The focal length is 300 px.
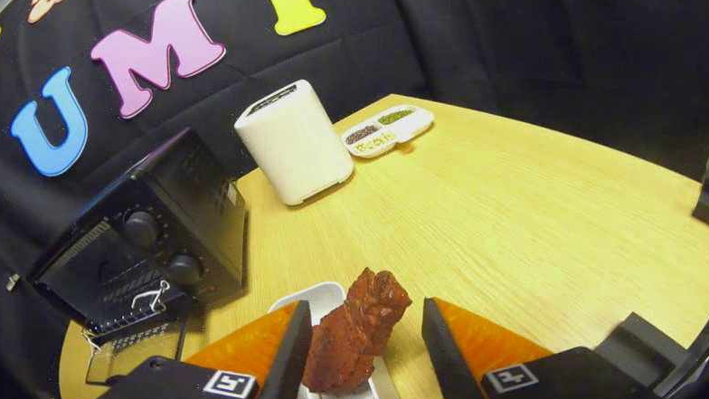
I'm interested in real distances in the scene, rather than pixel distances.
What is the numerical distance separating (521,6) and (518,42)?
0.13 meters

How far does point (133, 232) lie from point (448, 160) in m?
0.36

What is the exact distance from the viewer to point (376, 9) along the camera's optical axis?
780 millimetres

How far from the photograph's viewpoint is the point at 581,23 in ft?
1.28

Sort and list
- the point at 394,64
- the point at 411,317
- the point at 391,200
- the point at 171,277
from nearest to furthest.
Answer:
the point at 411,317 < the point at 171,277 < the point at 391,200 < the point at 394,64

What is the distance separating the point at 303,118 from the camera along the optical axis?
1.230 feet

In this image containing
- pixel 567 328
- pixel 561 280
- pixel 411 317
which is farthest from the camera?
pixel 411 317

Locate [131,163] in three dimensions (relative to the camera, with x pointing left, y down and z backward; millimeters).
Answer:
(636, -107, -665)

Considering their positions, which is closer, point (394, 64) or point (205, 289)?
point (205, 289)

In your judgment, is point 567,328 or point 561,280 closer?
point 567,328

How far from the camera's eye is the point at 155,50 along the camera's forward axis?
1.910 feet

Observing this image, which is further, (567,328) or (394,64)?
(394,64)

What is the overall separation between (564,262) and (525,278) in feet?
0.11

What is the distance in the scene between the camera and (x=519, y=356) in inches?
3.04

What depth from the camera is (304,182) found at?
0.42 m

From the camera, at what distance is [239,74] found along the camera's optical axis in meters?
0.71

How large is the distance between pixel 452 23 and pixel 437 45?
11.2 cm

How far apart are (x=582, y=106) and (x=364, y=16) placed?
721 millimetres

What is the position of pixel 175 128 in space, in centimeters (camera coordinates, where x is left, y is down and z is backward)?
(49.8, -21.7, -69.5)

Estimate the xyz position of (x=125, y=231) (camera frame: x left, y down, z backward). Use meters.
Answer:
(0.219, 0.038, -0.220)

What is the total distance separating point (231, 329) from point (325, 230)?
177mm

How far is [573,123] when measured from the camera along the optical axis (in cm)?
62.0

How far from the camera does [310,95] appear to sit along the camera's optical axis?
375mm
